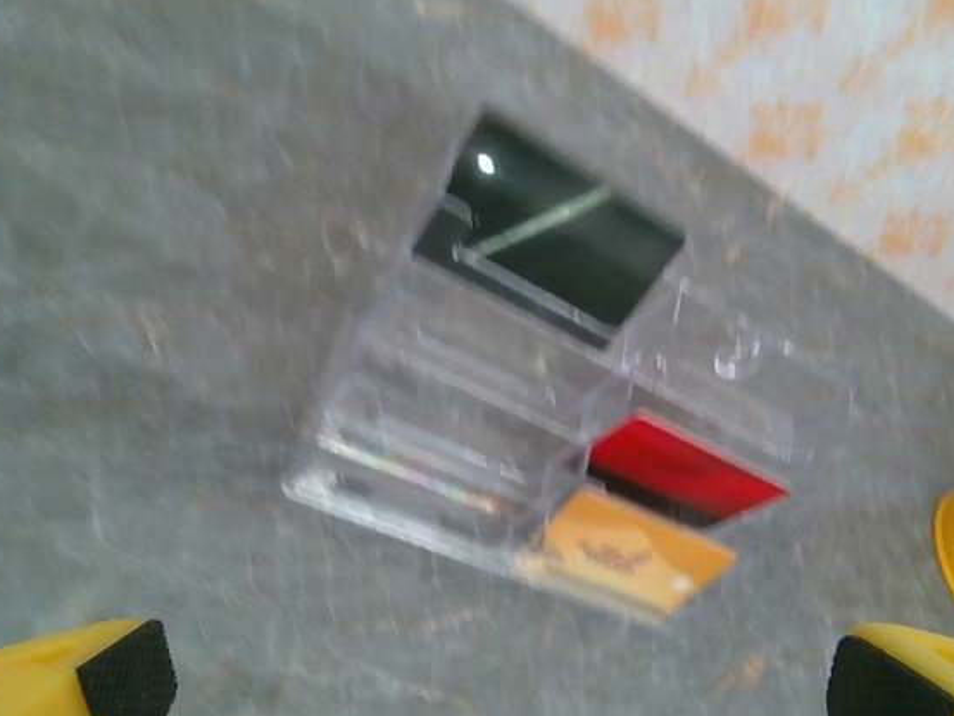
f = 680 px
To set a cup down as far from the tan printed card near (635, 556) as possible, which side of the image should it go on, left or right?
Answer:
left
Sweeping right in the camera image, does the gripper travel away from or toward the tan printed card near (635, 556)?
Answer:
toward
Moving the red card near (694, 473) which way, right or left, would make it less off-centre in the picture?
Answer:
left
